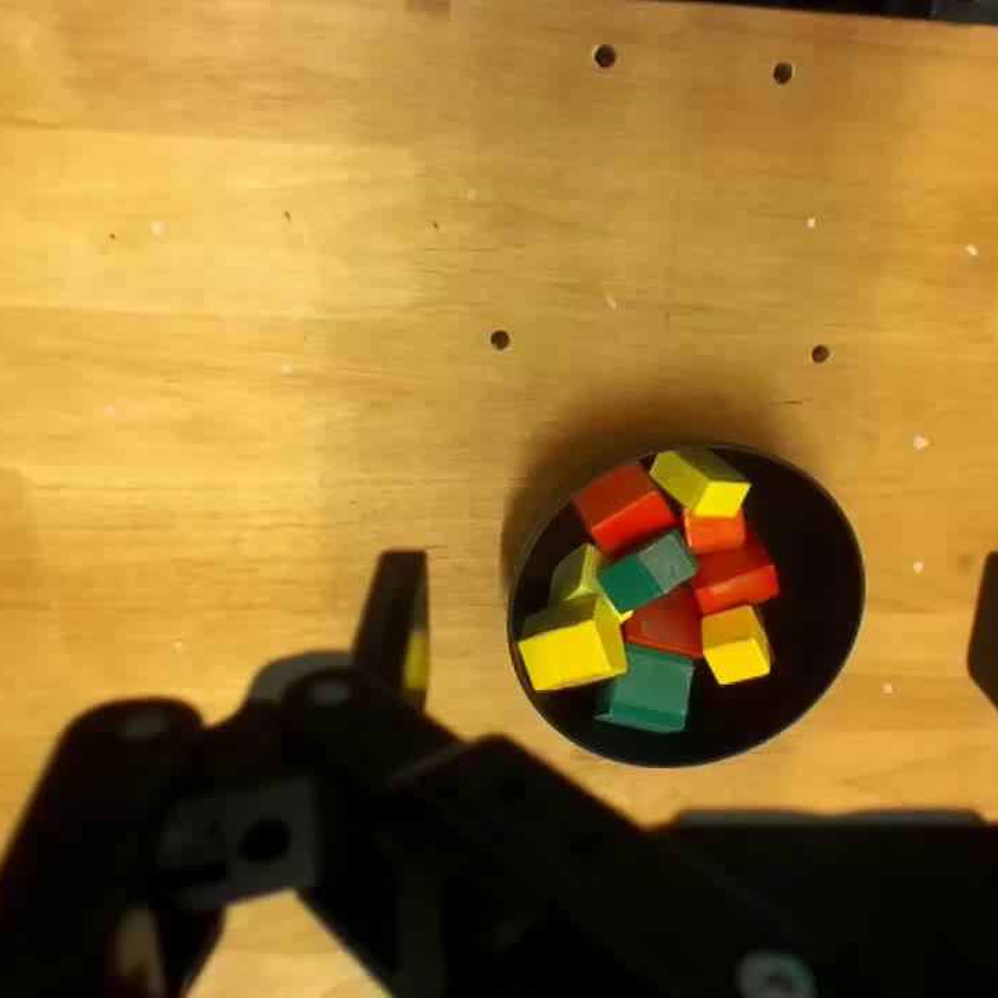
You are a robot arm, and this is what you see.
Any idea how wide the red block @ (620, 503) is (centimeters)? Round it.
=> Approximately 4 centimeters
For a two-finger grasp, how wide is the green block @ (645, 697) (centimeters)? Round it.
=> Approximately 4 centimeters
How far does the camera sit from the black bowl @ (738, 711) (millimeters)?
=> Approximately 538 millimeters
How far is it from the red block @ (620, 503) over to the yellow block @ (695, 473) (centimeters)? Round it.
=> Approximately 4 centimeters
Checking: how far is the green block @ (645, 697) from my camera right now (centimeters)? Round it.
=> Approximately 52 centimeters
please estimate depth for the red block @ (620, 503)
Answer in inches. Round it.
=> Approximately 20 inches
